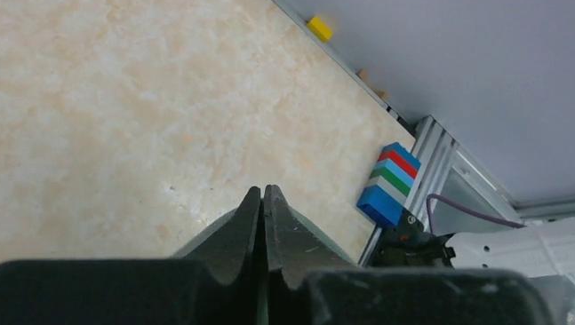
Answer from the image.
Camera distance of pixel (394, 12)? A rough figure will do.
approximately 66 cm

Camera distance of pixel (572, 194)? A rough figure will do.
approximately 78 cm

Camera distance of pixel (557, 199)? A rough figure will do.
approximately 80 cm

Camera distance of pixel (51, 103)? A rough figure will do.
approximately 46 cm

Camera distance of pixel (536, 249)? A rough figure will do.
approximately 46 cm

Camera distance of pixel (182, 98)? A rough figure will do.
approximately 55 cm

